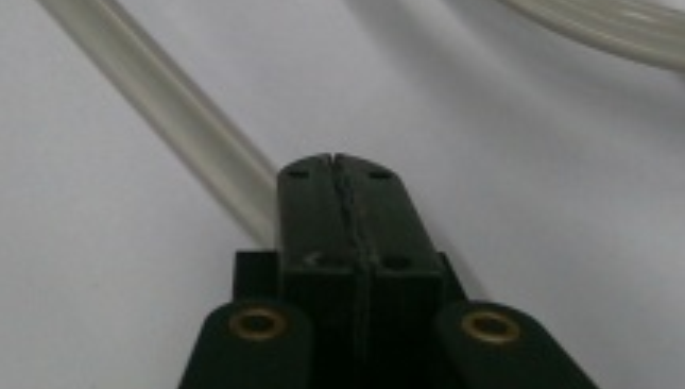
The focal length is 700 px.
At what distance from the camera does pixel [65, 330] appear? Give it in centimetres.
11.7 centimetres

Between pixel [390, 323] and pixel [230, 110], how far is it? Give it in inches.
2.6 inches

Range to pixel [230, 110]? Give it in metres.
0.128 metres

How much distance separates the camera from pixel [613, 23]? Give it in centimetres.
11.5 centimetres

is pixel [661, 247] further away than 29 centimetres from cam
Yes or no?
no

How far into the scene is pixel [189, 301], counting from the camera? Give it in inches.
4.2 inches

